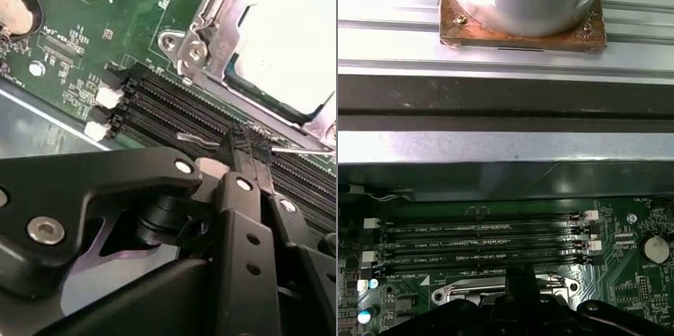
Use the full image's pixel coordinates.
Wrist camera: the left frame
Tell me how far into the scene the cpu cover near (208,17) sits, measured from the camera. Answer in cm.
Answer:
~15.7 cm.
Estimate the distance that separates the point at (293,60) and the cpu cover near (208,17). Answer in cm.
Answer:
~3.7 cm.
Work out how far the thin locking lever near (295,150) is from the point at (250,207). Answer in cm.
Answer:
~8.8 cm.
